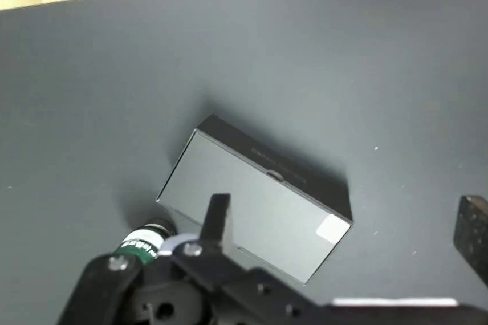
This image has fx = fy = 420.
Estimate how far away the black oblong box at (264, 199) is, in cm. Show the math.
Physical span ≈ 19.9 cm
Opposite edges: (181, 152), (338, 242)
Span in pixels = √((338 − 181)² + (242 − 152)²) = 181 px
Depth = focal length × physical span / span in pixels = 420 × 19.9 / 181 = 46.2 cm
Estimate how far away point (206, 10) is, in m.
0.477
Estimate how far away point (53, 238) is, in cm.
60.4
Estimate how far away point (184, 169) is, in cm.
45.9
